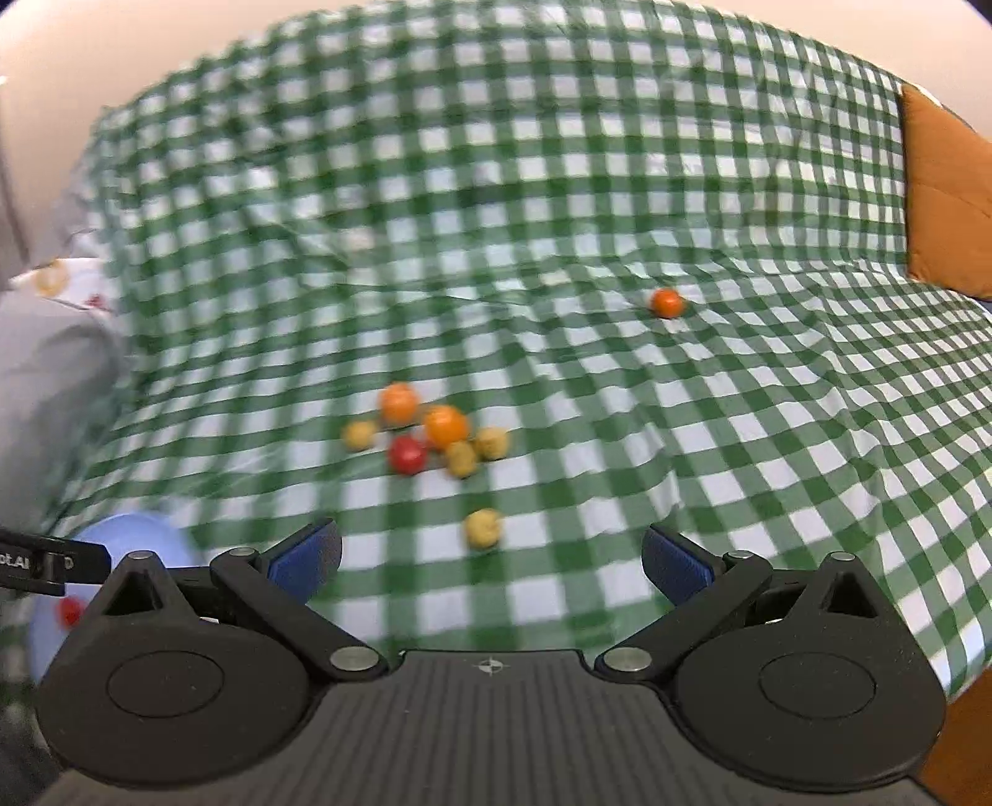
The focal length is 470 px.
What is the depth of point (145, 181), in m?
0.465
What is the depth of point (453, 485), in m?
0.366
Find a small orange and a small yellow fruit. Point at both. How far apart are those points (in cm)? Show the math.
Small orange: at (397, 401), depth ≈ 40.8 cm
Small yellow fruit: at (483, 527), depth ≈ 31.3 cm
Gap across the image ≈ 11.9 cm
Depth gap = 40.8 - 31.3 = 9.5 cm
Total distance = √(gap across the image² + depth gap²) = √(11.9² + 9.5²) = 15.2 cm
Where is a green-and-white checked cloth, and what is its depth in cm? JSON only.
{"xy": [456, 199], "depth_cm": 56.7}
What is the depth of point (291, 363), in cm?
51.1
